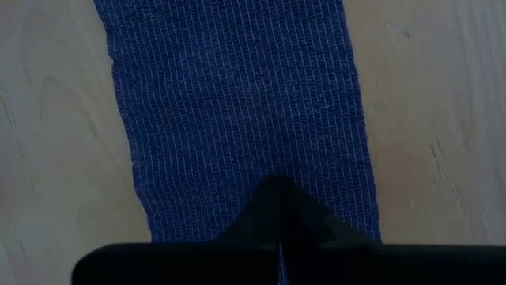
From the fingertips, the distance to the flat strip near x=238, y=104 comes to 0.04m.
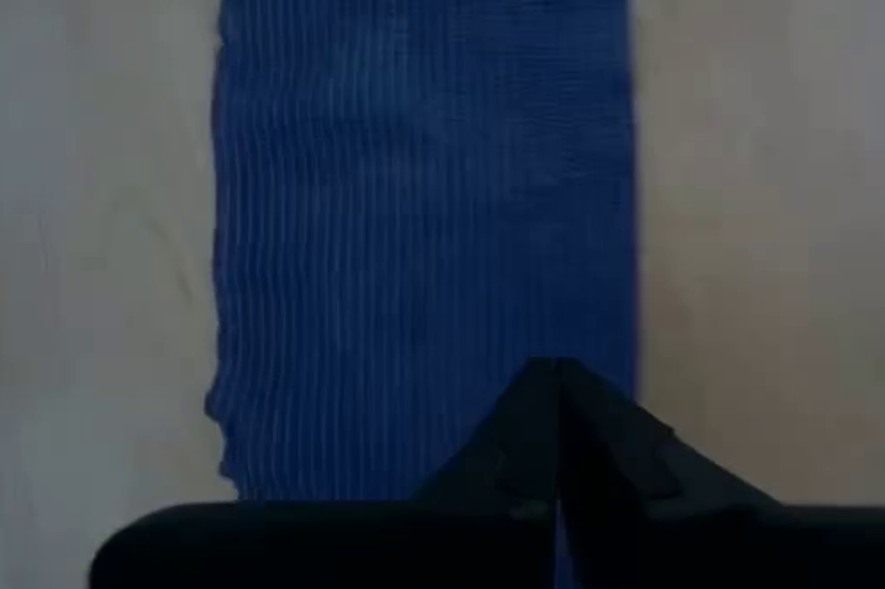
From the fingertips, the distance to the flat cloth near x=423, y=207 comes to 0.05m.
